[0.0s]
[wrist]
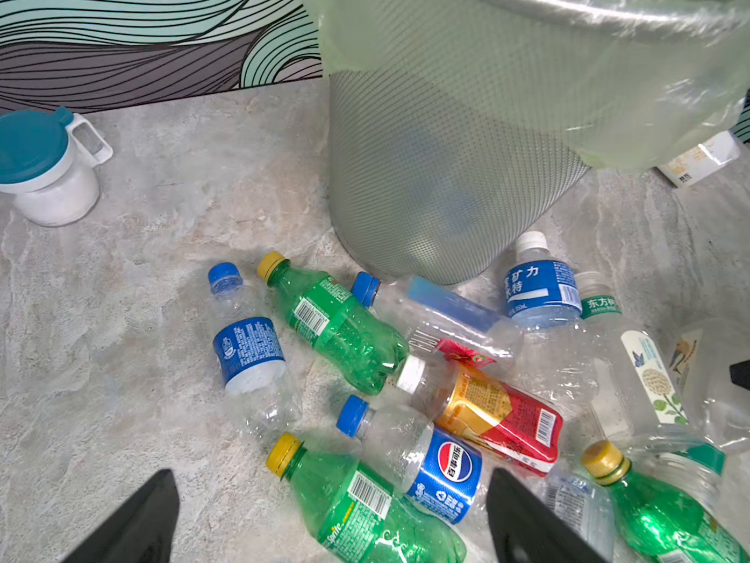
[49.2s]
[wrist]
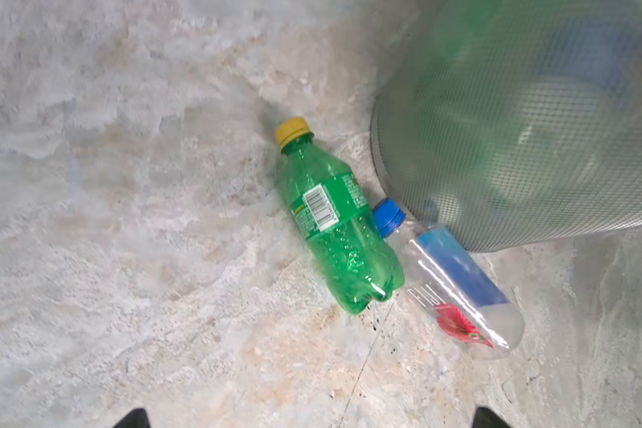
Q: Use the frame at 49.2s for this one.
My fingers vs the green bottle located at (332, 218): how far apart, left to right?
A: right by 19 millimetres
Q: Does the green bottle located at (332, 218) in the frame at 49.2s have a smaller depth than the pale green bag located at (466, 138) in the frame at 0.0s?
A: nope
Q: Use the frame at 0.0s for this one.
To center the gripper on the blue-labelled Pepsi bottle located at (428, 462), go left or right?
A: right
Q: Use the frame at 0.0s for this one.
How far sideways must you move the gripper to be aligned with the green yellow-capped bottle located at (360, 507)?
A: right by 22 millimetres
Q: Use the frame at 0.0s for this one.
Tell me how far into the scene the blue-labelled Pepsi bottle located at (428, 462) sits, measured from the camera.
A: 278 millimetres
